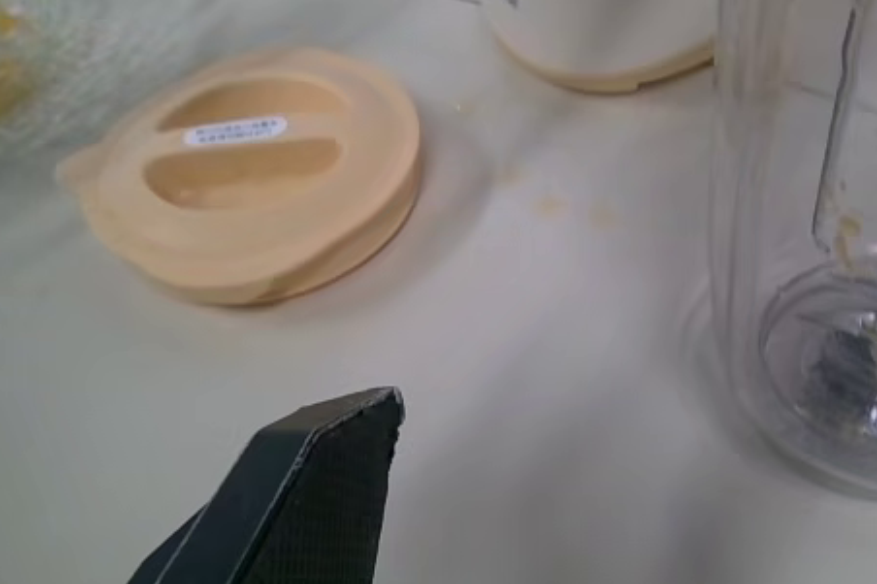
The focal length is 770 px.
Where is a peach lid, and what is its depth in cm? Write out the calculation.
Pixel: (266, 175)
Opposite edges: (131, 263), (400, 87)
Size in the image = sqrt((400 - 131)^2 + (263 - 87)^2) = 321 px
Actual size: about 12.2 cm
Depth = focal length * actual size / size in the image = 770 * 12.2 / 321 = 29.3 cm
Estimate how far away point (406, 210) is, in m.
0.276
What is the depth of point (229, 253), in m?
0.252
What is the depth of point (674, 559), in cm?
19.6
